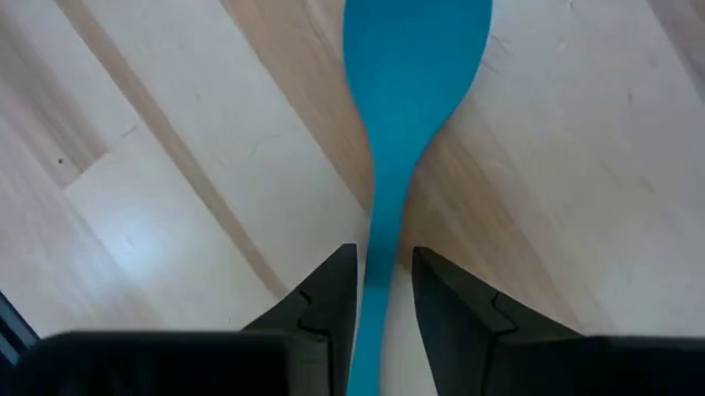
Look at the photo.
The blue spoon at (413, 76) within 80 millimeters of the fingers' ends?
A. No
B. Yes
B.
